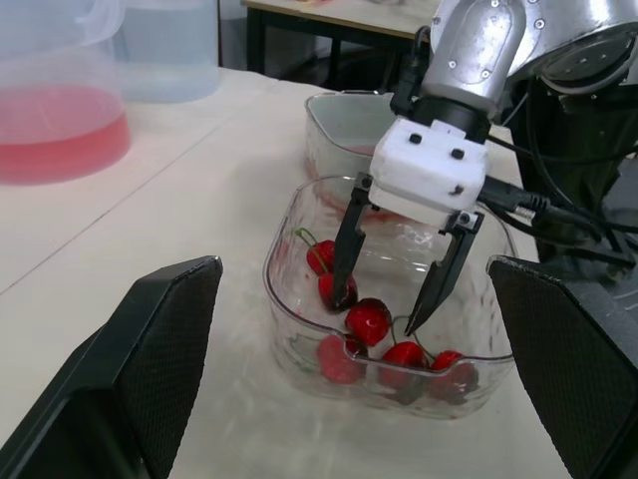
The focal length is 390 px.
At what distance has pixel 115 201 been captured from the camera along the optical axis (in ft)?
1.230

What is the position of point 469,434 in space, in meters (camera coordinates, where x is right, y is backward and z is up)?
(0.086, -0.229, -0.113)

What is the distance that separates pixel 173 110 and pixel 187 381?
0.547 meters

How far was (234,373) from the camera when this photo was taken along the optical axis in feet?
0.797

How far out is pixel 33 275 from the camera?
0.952ft

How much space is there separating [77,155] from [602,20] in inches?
16.97

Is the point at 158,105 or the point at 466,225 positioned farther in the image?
the point at 158,105

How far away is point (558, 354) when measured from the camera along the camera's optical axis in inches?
2.85

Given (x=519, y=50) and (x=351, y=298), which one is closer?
(x=519, y=50)

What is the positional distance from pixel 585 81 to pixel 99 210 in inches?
15.57

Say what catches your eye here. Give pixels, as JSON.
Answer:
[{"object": "clear basin", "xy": [339, 131]}]

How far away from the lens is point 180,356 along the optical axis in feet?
0.242

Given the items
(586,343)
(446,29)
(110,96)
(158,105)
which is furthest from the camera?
(158,105)

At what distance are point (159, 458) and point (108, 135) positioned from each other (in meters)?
0.424

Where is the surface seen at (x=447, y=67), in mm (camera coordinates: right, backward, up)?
(62, -194, 87)

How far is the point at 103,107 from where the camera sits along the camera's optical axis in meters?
0.395

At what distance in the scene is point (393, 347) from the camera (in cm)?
24.6

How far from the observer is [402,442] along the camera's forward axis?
0.222 m
